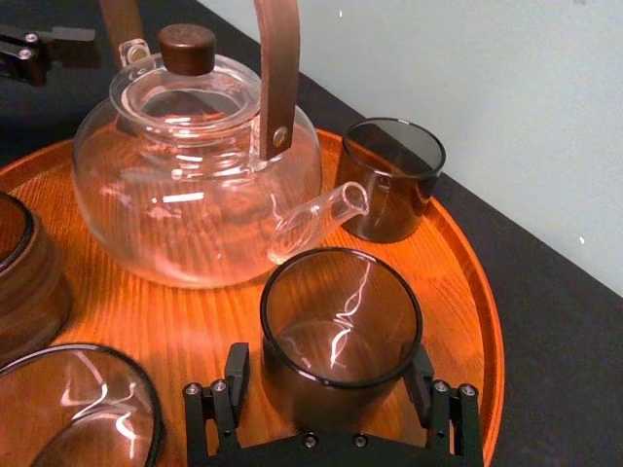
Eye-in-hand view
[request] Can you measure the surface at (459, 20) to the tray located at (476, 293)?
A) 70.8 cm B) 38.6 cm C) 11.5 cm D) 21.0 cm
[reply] D
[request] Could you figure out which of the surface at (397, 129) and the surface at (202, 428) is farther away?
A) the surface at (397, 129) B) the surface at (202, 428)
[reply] A
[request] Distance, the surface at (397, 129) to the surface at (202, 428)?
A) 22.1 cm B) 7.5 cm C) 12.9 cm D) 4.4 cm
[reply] A
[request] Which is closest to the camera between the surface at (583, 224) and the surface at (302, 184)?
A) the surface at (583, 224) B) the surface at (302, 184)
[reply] B
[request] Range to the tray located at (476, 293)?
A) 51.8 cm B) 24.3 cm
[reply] B
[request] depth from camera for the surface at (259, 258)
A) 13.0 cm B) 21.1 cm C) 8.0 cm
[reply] B
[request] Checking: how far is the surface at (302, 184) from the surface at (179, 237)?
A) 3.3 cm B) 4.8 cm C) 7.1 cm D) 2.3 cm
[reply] C
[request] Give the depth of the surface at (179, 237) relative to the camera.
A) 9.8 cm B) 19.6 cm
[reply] B
